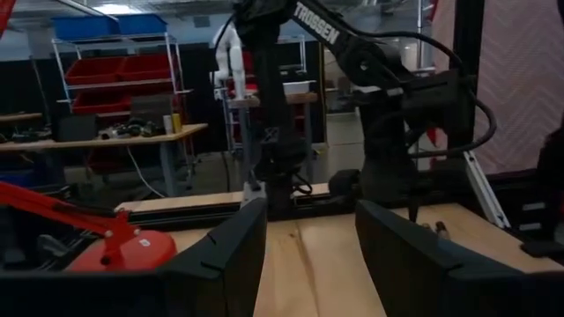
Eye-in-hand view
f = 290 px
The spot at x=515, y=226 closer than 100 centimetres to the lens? Yes.
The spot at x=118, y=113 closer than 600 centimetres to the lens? Yes.
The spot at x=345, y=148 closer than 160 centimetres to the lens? No.
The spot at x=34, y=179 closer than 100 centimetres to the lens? No.
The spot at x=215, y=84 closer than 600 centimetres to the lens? Yes.
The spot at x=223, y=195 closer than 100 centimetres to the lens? Yes.
